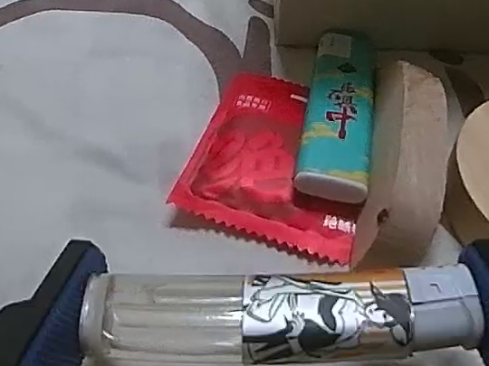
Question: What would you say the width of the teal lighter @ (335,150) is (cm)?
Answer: about 2.1 cm

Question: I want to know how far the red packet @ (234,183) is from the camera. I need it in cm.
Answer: about 15.8 cm

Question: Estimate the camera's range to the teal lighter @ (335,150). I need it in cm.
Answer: about 15.9 cm

